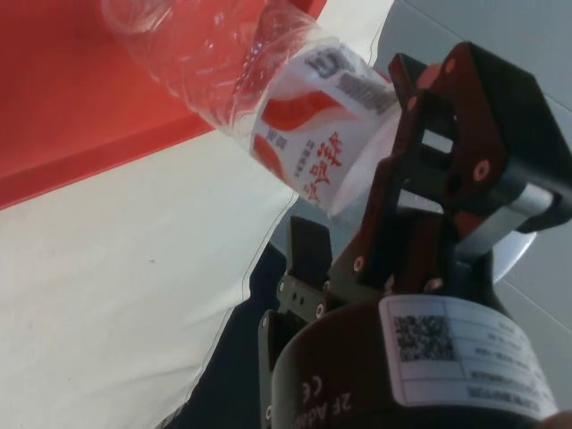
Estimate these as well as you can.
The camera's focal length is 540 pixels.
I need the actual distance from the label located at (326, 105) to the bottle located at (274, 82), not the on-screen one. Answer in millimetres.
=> 26
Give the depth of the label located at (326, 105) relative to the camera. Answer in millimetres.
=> 224
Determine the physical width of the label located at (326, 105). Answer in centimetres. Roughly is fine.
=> 5
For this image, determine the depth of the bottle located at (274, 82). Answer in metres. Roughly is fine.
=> 0.23
